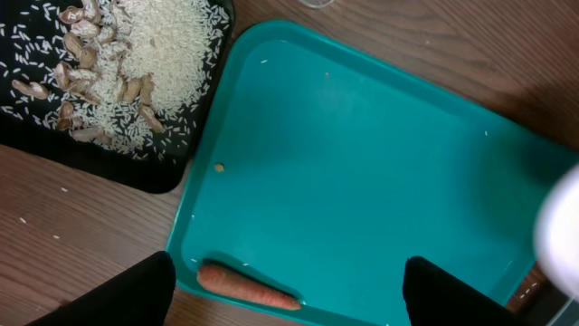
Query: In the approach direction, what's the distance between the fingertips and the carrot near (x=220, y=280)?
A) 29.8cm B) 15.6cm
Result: B) 15.6cm
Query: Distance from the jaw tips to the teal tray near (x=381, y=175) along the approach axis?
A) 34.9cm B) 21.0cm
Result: B) 21.0cm
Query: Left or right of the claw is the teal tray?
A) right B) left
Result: A) right
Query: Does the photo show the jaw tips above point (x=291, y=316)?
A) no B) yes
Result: B) yes
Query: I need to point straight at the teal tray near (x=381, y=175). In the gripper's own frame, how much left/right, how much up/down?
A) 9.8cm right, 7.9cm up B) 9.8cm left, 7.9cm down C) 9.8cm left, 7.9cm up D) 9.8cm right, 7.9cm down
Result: D) 9.8cm right, 7.9cm down
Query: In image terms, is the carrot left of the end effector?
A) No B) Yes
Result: B) Yes
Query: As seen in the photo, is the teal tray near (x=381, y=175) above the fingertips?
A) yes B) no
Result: A) yes
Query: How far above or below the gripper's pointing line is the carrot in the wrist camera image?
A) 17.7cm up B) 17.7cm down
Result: B) 17.7cm down
